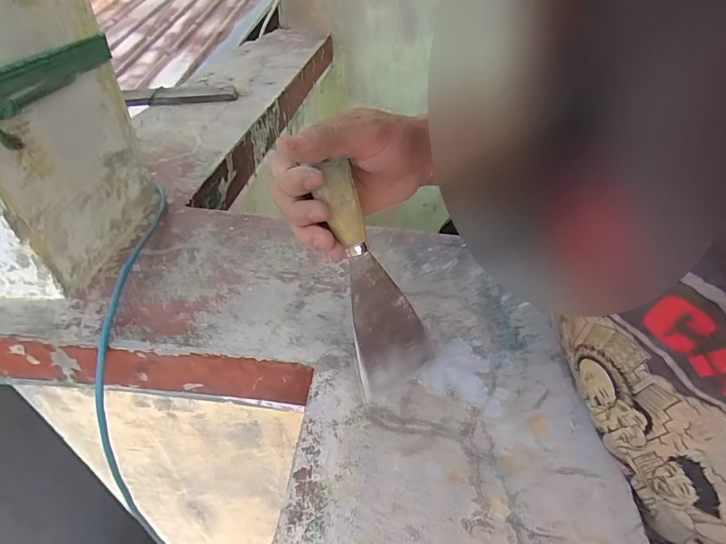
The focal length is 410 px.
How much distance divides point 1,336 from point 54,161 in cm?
15.8

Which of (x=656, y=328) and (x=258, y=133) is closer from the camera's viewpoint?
(x=656, y=328)

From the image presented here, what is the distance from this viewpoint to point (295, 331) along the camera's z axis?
36.8cm

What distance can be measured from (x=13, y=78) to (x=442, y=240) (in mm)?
414

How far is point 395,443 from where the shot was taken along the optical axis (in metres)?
0.295

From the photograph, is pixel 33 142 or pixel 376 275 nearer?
pixel 376 275

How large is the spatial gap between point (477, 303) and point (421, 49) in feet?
4.091

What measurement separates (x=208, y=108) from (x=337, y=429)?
2.247 ft

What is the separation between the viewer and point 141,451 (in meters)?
0.577

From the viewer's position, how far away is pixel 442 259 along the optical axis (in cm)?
45.8

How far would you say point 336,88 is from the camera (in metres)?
1.477

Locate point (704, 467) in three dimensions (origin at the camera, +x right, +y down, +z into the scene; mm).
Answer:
(185, 106, 225)

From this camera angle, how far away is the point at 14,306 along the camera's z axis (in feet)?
1.243

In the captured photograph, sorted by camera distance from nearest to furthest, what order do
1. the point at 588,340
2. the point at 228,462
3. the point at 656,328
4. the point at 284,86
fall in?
the point at 656,328 → the point at 588,340 → the point at 228,462 → the point at 284,86

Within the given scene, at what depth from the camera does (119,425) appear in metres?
0.532

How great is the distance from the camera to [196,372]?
1.189 ft

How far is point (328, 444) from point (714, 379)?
0.746ft

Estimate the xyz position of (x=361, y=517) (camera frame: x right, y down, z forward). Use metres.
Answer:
(-0.001, 0.153, 0.258)

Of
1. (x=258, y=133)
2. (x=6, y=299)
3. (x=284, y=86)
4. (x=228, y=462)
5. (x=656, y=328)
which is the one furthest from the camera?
(x=284, y=86)

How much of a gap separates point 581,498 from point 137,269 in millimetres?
430

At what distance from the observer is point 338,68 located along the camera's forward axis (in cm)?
146.5

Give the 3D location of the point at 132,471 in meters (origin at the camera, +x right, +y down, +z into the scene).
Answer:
(-0.350, 0.302, 0.627)

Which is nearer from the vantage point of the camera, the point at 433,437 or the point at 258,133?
the point at 433,437
